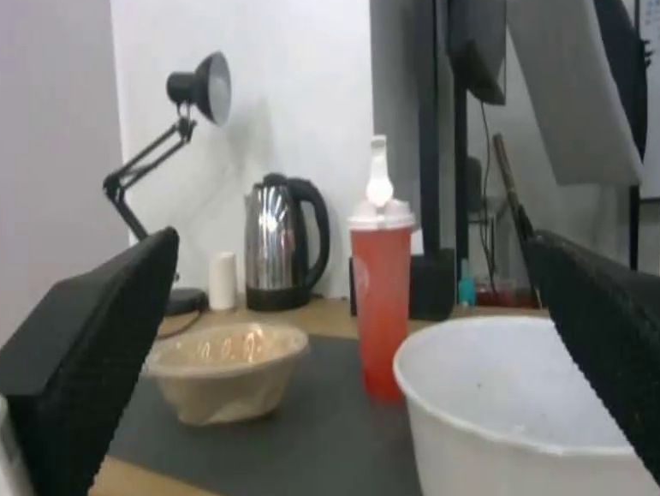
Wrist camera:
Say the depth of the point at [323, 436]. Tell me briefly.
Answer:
The camera sees the point at [323, 436] at a depth of 47.1 centimeters.
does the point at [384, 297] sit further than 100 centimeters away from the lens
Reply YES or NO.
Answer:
NO
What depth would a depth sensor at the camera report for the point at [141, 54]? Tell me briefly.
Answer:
The camera is separated from the point at [141, 54] by 122.3 centimeters.
